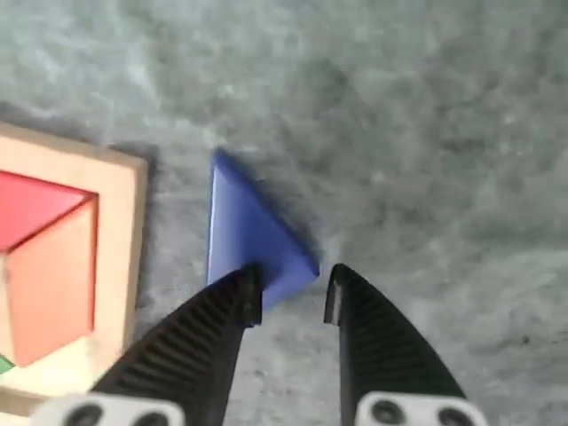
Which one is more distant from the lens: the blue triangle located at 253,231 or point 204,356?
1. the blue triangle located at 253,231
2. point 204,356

1. the blue triangle located at 253,231

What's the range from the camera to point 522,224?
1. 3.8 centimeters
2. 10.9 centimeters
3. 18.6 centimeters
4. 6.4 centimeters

2. 10.9 centimeters

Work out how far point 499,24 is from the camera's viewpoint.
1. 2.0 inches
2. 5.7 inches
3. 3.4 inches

3. 3.4 inches

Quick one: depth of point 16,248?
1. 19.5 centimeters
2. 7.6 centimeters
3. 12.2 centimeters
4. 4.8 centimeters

3. 12.2 centimeters

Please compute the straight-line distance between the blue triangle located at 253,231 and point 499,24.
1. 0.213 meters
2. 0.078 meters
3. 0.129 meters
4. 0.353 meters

2. 0.078 meters

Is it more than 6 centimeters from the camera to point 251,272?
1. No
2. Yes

2. Yes

